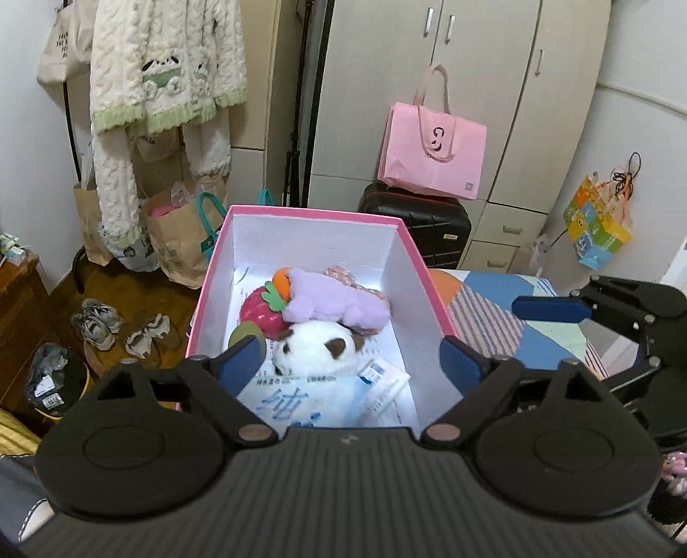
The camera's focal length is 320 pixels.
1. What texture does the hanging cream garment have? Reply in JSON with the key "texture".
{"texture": "cable-knit"}
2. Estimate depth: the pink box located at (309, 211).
0.358 m
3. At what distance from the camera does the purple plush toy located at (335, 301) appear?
0.294 m
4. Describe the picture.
A black gripper is in front of an open white box with pink edges holding plush toys and packets, in a room with cabinets, hanging clothes, bags and shoes.
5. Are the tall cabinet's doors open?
No, they're closed.
